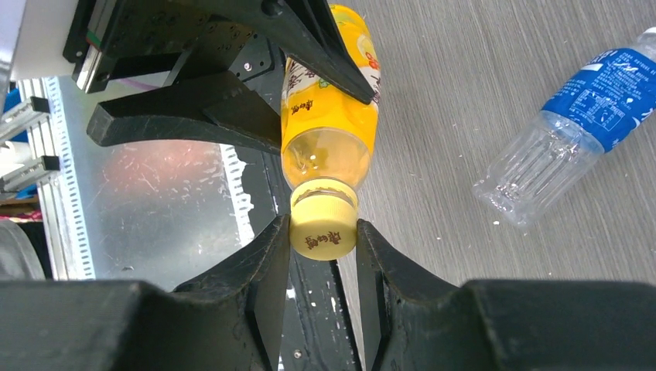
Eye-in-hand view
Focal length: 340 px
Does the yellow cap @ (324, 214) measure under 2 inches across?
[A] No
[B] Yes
[B]
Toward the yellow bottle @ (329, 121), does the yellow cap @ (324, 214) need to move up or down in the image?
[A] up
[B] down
[A]
